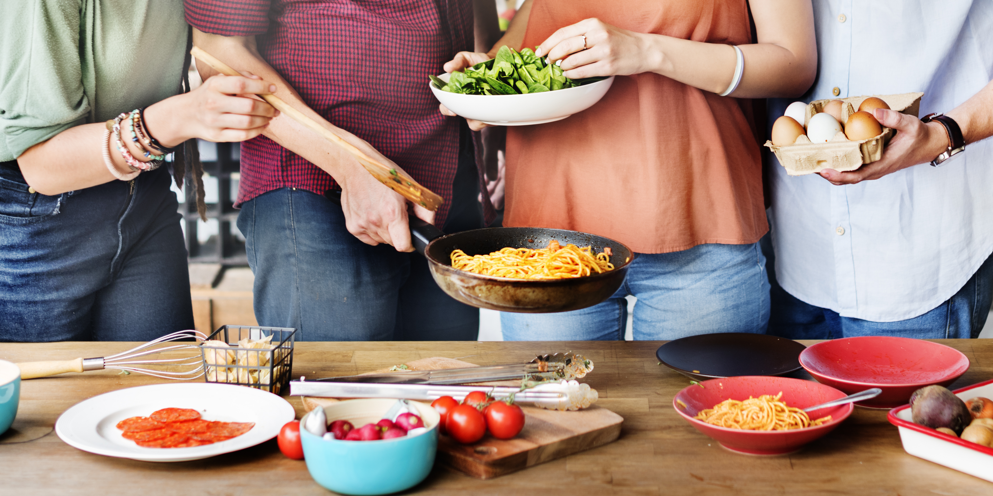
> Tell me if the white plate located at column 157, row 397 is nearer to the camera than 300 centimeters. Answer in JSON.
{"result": true}
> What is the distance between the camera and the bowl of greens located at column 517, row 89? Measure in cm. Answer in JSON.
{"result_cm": 130.4}
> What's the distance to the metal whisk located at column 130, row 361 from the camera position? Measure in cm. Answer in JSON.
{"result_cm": 127.4}
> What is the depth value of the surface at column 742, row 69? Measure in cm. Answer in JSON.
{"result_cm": 130.2}
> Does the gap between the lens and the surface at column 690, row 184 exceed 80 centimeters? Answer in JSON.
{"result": true}
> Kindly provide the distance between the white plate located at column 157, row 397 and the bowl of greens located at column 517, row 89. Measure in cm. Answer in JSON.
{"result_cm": 60.5}
